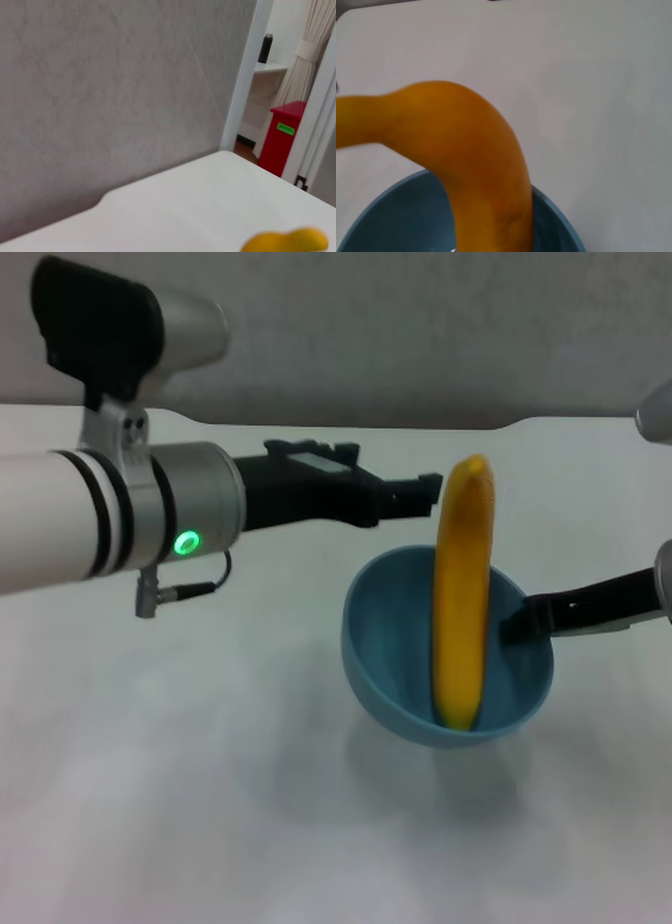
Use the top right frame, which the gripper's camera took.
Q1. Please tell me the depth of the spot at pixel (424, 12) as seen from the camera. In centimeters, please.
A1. 48.2 cm.

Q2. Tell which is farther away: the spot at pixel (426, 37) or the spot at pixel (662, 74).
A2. The spot at pixel (426, 37).

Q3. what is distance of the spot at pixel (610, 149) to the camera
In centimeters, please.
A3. 26.7 cm.

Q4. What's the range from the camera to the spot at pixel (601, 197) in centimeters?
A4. 25.0 cm.

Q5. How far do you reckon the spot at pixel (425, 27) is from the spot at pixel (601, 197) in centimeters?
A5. 35.0 cm.

